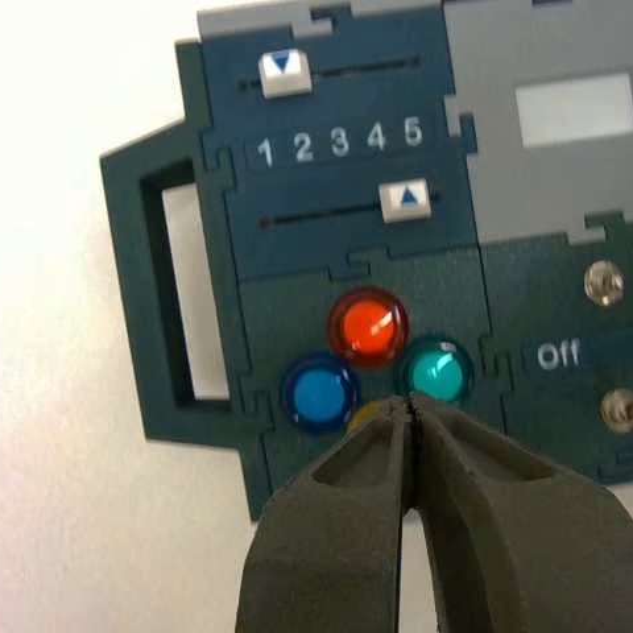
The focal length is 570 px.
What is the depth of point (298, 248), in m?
0.23
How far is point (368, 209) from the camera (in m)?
0.23
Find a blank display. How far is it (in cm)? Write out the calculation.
Location: (578, 108)
Edge pixels: (571, 79), (580, 139)
Apparent size = sqrt((580 - 571)**2 + (139 - 79)**2) = 61 px
Actual size ~ 2.5 cm
Distance from the camera = focal length * actual size / apparent size = 570 * 2.5 / 61 = 23.4 cm
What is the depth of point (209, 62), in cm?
22.8
